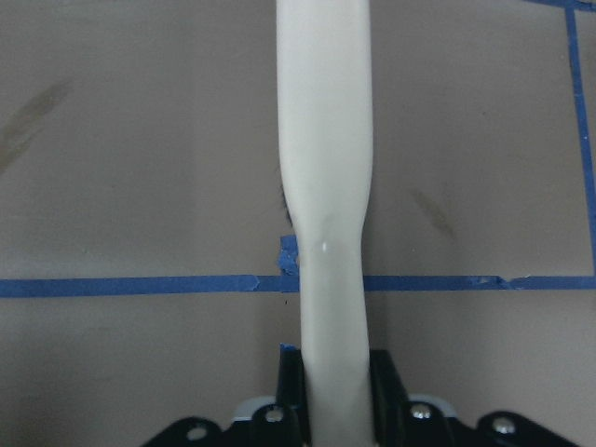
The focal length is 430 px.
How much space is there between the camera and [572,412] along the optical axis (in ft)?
1.000

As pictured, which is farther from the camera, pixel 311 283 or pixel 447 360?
pixel 447 360

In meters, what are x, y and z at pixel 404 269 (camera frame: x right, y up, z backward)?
(0.071, -0.030, -0.294)

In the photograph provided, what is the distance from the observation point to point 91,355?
24.3 centimetres

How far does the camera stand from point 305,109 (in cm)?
16.9

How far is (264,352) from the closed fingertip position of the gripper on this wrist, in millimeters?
110

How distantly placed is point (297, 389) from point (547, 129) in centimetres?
31.4

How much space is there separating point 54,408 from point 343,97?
22.2 centimetres

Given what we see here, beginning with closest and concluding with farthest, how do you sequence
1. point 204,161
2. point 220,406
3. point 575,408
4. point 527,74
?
point 220,406 < point 204,161 < point 575,408 < point 527,74

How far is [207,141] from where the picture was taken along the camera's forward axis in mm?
278

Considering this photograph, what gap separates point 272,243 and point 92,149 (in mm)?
123

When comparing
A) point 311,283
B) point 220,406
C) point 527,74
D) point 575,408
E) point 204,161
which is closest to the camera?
point 311,283

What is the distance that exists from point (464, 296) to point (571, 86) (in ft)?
0.670

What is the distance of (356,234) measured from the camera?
167 mm

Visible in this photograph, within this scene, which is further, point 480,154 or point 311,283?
point 480,154

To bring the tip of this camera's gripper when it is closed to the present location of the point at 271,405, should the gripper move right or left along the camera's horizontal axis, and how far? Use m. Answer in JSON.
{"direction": "left", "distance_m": 0.020}

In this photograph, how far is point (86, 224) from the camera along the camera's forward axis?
253 mm

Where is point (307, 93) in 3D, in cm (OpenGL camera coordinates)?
(0.3, 5.2, -17.0)

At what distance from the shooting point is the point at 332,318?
0.154 metres

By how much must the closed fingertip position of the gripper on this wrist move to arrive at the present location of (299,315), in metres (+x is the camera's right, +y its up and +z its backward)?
(-0.013, 0.001, -0.111)

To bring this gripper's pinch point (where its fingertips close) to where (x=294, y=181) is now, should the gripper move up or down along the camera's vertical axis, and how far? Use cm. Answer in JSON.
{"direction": "up", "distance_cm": 7.5}

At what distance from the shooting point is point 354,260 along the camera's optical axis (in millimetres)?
164

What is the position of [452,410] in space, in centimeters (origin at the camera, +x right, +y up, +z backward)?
(10.0, -12.2, -28.4)

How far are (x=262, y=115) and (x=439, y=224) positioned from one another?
5.69 inches

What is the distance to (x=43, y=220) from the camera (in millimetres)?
249

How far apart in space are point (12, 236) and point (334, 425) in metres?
0.209

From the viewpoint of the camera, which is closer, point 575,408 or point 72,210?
point 72,210
